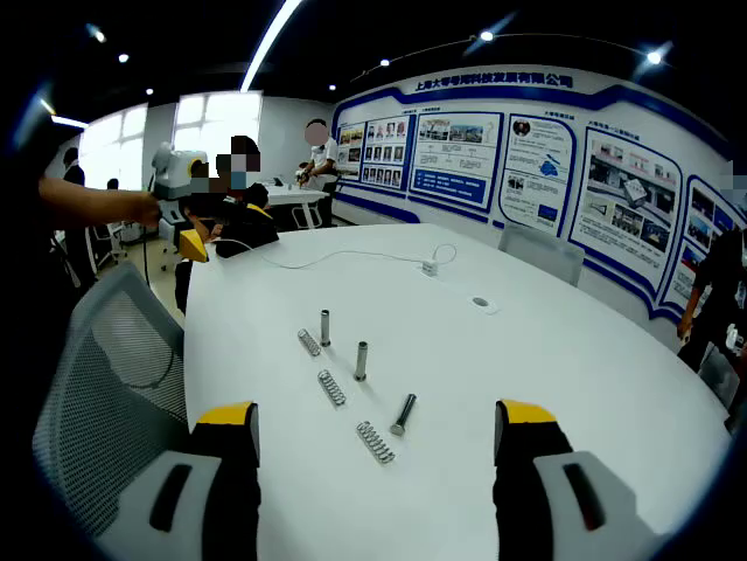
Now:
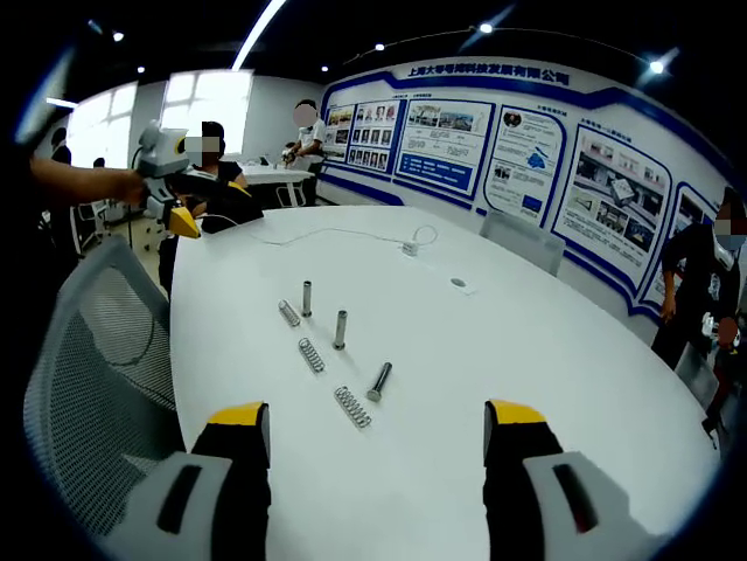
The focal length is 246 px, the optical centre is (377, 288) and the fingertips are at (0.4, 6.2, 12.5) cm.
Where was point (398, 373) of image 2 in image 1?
[421, 402]
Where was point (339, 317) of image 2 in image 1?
[359, 348]
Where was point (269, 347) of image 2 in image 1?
[288, 378]
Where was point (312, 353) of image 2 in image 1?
[332, 386]
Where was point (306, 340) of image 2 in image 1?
[326, 372]
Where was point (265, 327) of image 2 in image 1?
[284, 357]
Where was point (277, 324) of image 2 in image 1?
[297, 353]
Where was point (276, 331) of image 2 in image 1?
[295, 361]
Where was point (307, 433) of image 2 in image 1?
[328, 468]
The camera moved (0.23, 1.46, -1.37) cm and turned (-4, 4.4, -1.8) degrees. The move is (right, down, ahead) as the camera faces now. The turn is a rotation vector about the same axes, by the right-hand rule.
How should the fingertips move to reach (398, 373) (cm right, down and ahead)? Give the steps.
Same point in image 1: (421, 402)
Lens distortion: too large to triangulate
Depth by eye ≈ 30.8 cm
Right of the camera ≈ 2.7 cm
Down from the camera ≈ 11.0 cm
Offset = (right, down, depth) − fingertips = (2.7, 11.0, 30.8) − (0.4, 6.2, 12.5) = (2.3, 4.8, 18.3) cm
Between the fingers? no
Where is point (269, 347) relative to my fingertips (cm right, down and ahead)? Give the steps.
Same point in image 1: (288, 378)
Lens distortion: too large to triangulate
Depth by eye ≈ 29.9 cm
Right of the camera ≈ -14.5 cm
Down from the camera ≈ 7.8 cm
Offset = (right, down, depth) − fingertips = (-14.5, 7.8, 29.9) − (0.4, 6.2, 12.5) = (-14.9, 1.6, 17.4) cm
Between the fingers? no
